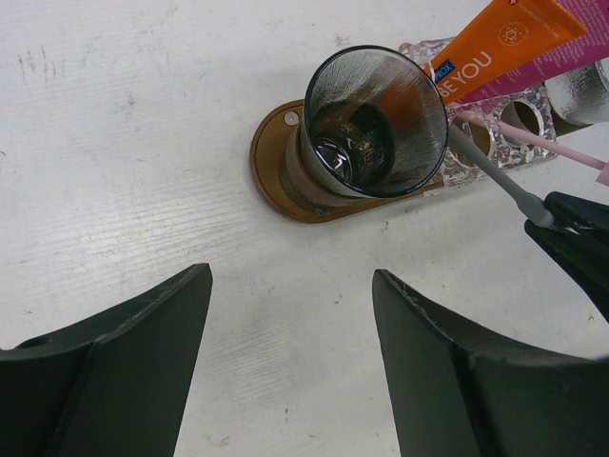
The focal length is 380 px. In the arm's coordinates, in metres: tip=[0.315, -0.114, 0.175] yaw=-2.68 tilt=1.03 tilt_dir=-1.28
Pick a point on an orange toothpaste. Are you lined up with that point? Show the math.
Orange toothpaste: pixel (512, 30)
Going straight down, the gripper lands at: (242, 275)
Gap right in the picture ≈ 0.118 m
Gap up in the picture ≈ 0.130 m
Picture right, in the arm's axes = (cos(yaw), sin(yaw)) = (cos(-2.68), sin(-2.68)) = (-0.895, -0.445)
Picture up, in the arm's axes = (-sin(yaw), cos(yaw)) = (0.445, -0.895)
Move = gap right × picture right + gap up × picture up = 0.118 × (-0.895, -0.445) + 0.130 × (0.445, -0.895) = (-0.048, -0.169) m
New position = tip + move = (0.315, -0.114) + (-0.048, -0.169) = (0.267, -0.283) m
Distance to move = √((-0.048)² + (-0.169)²) = 0.176 m
Lined up (within 0.02 m)? 0.176 ≥ 0.02, so no
